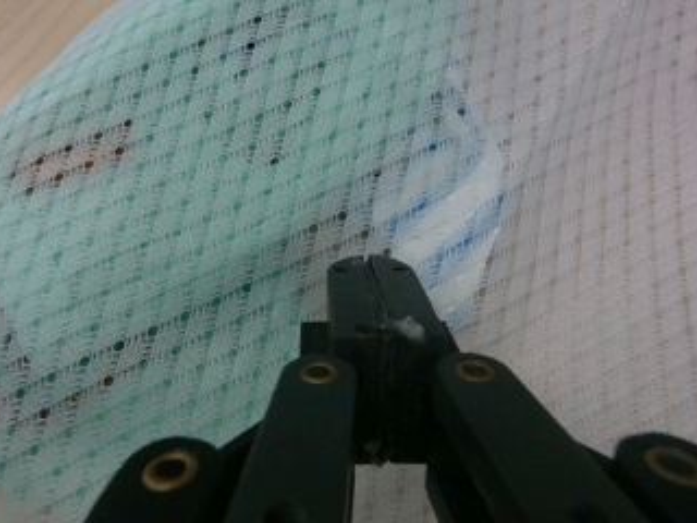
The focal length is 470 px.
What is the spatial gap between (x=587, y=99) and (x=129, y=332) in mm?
156

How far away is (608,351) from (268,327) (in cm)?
8.8

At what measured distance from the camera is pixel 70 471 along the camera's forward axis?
0.119m

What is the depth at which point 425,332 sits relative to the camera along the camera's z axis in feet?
0.250

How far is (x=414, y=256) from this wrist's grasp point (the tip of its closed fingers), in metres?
0.028

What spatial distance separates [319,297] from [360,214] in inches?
1.20

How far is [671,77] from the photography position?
15.2 centimetres

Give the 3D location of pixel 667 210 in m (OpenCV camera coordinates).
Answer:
(0.089, -0.014, 0.135)

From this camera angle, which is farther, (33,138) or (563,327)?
(33,138)

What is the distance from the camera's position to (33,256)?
13.7 centimetres

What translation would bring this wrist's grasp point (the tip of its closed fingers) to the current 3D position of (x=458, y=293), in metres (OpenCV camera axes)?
(0.026, 0.001, 0.019)

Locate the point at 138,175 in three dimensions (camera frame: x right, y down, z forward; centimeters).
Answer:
(-6.8, -2.8, 14.9)

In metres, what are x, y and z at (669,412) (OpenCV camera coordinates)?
(0.078, 0.037, 0.117)

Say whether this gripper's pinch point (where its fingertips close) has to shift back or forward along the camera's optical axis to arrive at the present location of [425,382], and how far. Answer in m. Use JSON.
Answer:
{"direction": "back", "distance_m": 0.038}

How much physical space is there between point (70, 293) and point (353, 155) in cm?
9.2

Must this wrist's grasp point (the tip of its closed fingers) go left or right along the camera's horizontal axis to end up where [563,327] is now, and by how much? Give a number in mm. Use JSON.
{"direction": "right", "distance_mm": 52}

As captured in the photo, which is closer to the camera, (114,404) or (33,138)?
(114,404)

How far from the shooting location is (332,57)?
0.153 metres

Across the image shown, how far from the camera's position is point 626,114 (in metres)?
0.148

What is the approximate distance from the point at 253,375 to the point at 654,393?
0.328ft

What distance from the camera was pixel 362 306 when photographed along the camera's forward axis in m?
0.085

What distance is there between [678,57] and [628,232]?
0.065 m

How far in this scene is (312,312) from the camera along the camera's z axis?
0.406 ft

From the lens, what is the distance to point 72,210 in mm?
146
